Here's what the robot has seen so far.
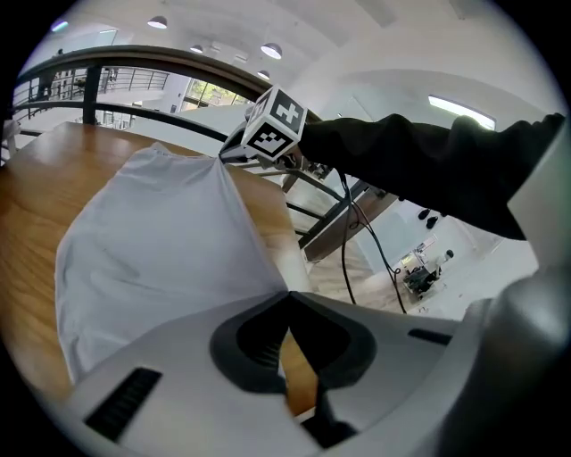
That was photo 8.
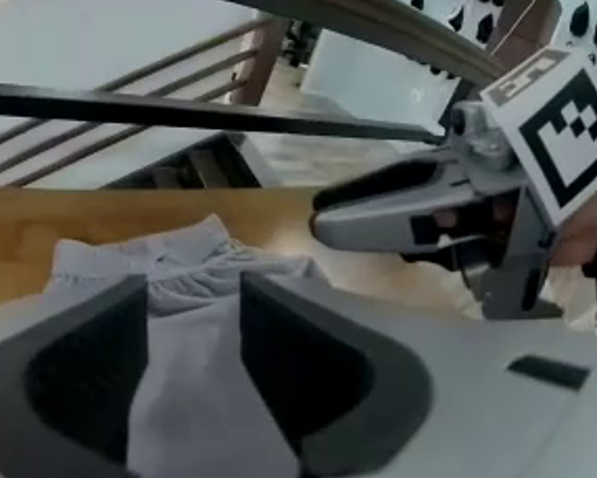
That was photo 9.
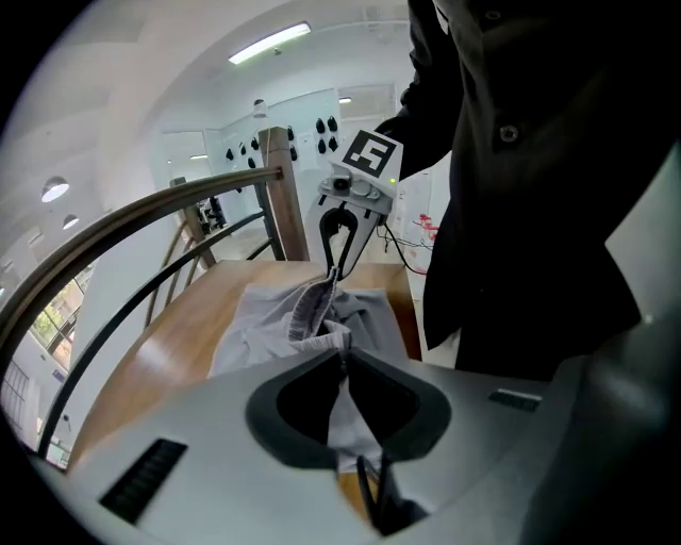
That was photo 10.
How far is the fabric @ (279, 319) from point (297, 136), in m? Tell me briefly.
My estimate is 3.2m.
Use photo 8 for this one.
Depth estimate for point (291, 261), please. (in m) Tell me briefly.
It's about 0.3m away.
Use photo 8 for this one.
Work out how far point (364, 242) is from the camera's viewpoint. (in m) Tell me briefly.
Maybe 2.6m.
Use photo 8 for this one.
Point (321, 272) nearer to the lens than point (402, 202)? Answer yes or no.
Yes.
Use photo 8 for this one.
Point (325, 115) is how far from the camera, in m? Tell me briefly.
Roughly 2.3m from the viewpoint.
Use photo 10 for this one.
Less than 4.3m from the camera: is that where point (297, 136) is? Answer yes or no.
Yes.
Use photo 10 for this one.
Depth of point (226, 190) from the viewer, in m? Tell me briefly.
Around 0.5m.
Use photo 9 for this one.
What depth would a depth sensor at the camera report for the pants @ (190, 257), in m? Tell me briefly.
Roughly 0.3m.
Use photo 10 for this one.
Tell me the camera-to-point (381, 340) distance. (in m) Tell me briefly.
Its depth is about 0.2m.
